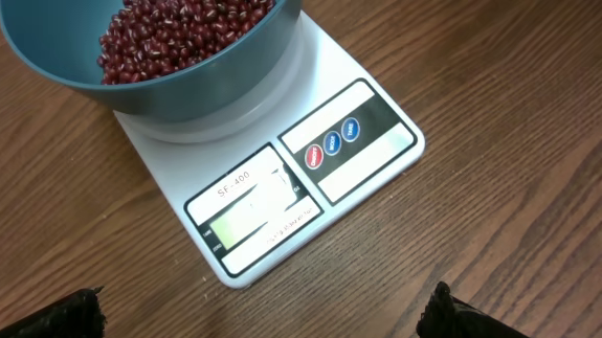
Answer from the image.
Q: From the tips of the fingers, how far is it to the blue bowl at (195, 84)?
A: 4.0 inches
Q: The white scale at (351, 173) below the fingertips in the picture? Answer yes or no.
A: no
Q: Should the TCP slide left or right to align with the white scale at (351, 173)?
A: right
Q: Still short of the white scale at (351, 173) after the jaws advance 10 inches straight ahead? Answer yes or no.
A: no
